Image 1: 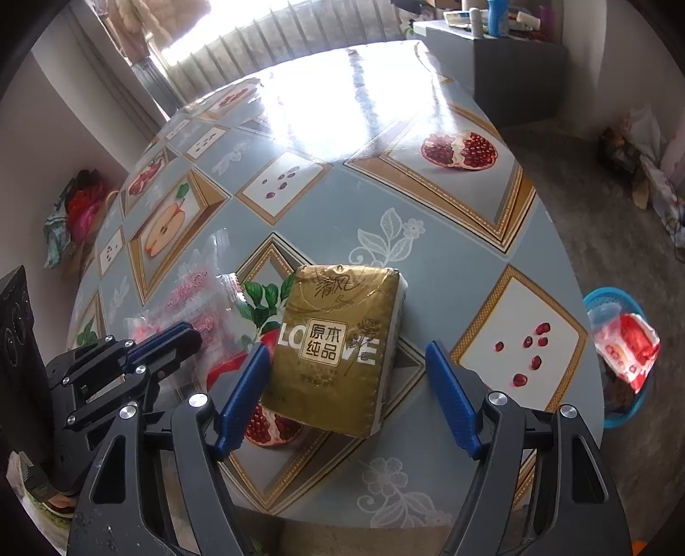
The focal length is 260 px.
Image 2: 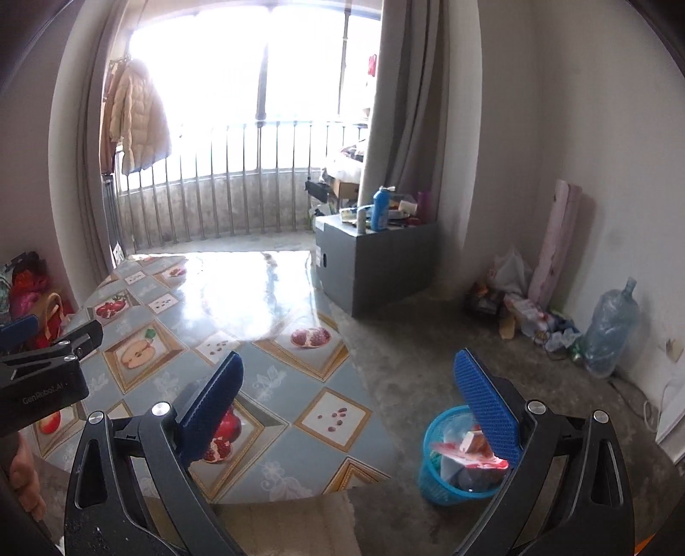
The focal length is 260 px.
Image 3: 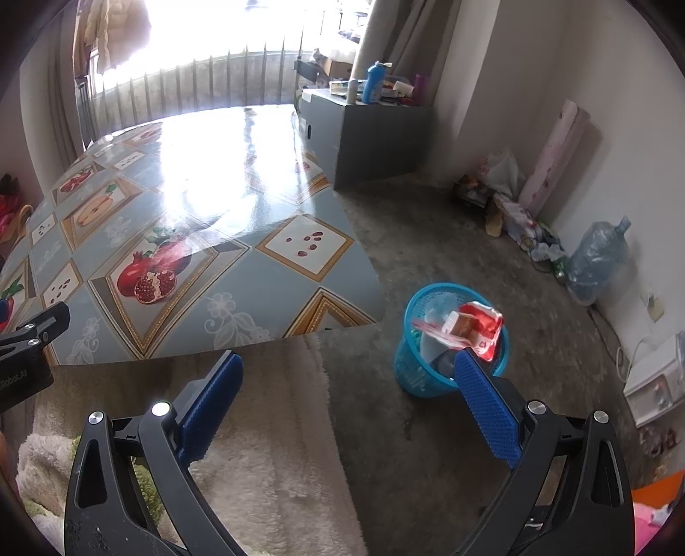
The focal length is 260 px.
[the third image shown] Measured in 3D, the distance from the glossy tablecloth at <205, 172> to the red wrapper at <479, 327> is 58.9 centimetres.
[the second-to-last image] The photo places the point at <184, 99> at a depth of 155.4 centimetres.
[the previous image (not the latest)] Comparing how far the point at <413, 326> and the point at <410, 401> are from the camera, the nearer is the point at <410, 401>.
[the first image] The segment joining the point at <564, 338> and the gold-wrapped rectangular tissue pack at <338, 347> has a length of 12.2 centimetres.
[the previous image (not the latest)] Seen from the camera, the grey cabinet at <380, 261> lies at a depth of 118.6 centimetres.
